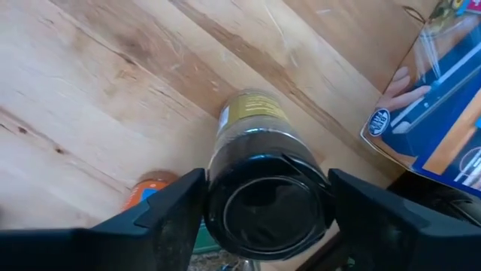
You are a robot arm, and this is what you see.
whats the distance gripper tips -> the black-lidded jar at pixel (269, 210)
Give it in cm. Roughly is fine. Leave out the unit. 2
